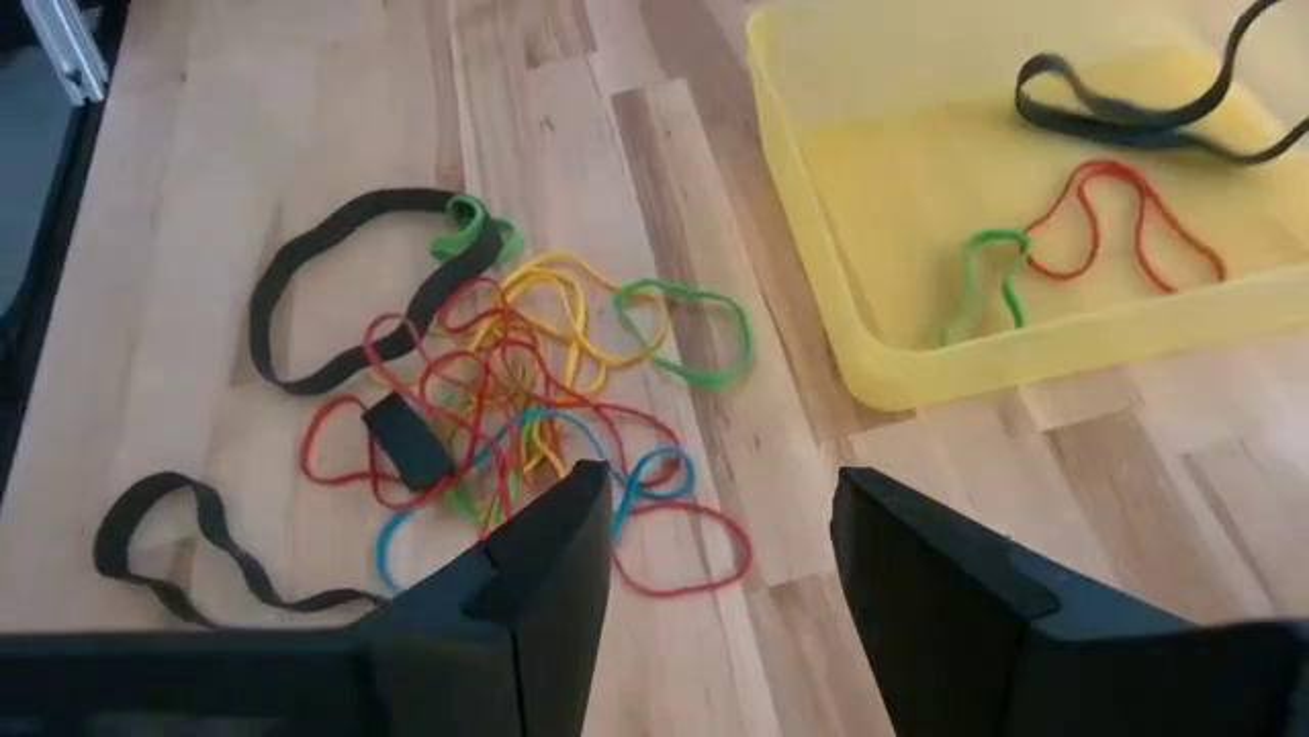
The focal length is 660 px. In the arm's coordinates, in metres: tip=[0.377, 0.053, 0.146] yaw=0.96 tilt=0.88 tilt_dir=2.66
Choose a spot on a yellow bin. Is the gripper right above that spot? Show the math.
Yellow bin: at (911, 164)
Spot straight below the gripper: (760, 625)
Gap right in the image: about 0.088 m
Gap up in the image: about 0.213 m
Image right, in the arm's axes = (cos(yaw), sin(yaw)) = (cos(0.96), sin(0.96)) = (0.574, 0.819)
Image up, in the arm's axes = (-sin(yaw), cos(yaw)) = (-0.819, 0.574)
Move = gap right * image right + gap up * image up = 0.088 * (0.574, 0.819) + 0.213 * (-0.819, 0.574) = (-0.124, 0.194) m
Goal = tip + move = (0.377, 0.053) + (-0.124, 0.194) = (0.253, 0.247) m
Length of the move = sqrt((-0.124)^2 + 0.194^2) = 0.230 m
Lined up (within 0.02 m)? 0.230 >= 0.02, so no
